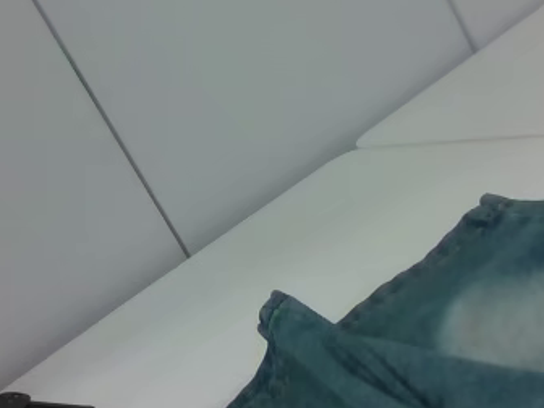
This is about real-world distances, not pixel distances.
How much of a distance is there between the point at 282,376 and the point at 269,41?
0.487 meters

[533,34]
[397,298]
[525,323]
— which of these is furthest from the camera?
[533,34]

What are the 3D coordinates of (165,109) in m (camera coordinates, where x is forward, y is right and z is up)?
(0.942, -0.103, 0.092)

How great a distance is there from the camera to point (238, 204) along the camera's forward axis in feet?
3.217

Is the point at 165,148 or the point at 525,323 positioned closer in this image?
the point at 525,323

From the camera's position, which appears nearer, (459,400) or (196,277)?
(459,400)

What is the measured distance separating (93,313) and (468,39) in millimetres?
498

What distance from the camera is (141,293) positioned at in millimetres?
916

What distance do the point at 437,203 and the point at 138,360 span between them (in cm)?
25.7

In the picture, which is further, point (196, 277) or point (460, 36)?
point (460, 36)

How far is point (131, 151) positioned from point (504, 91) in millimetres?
348

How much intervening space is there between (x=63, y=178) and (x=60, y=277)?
0.304 feet

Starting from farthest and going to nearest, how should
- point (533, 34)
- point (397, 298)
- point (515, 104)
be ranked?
1. point (533, 34)
2. point (515, 104)
3. point (397, 298)

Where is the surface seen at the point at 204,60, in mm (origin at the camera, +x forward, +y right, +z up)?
(954, -66, 141)

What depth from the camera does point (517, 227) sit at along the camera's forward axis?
0.613 metres

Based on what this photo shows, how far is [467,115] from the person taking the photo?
0.887 meters

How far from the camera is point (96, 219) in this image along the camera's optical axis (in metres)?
0.921

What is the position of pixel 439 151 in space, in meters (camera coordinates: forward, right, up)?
(0.838, 0.141, 0.045)

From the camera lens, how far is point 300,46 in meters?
0.994

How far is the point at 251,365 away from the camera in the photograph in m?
0.641

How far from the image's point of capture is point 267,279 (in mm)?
772

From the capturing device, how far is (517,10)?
1097 mm

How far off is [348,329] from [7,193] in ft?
1.341
